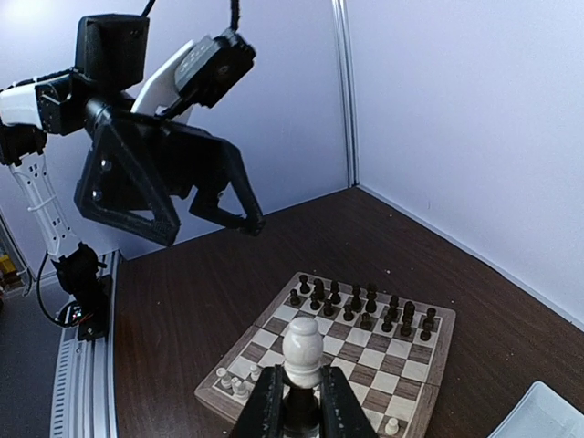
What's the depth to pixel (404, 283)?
Its depth is about 53.3 centimetres.
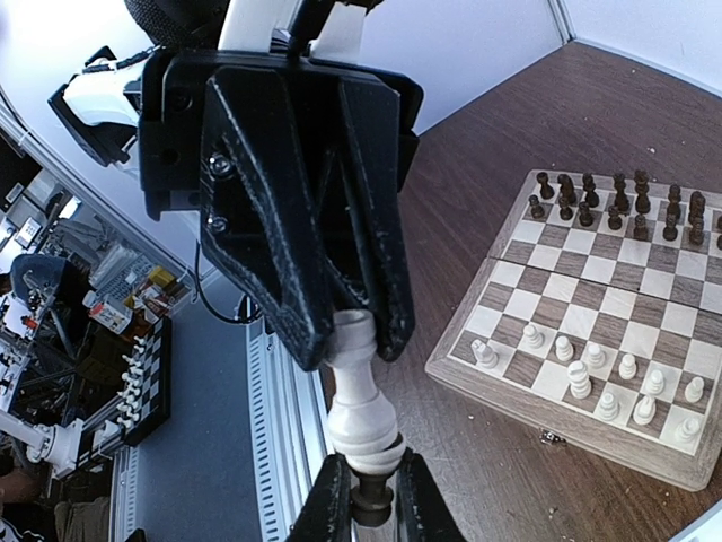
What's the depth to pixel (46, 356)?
Its depth is about 248.4 centimetres.
